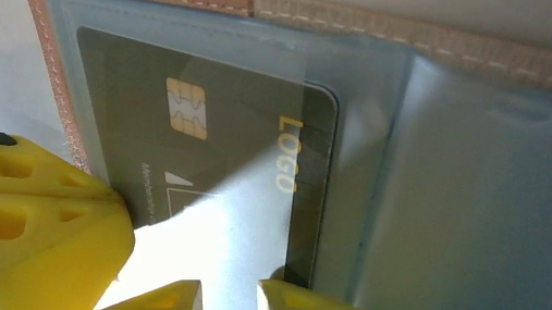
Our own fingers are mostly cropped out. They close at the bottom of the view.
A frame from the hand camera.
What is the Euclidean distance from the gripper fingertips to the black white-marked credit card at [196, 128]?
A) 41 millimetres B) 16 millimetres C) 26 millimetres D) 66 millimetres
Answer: A
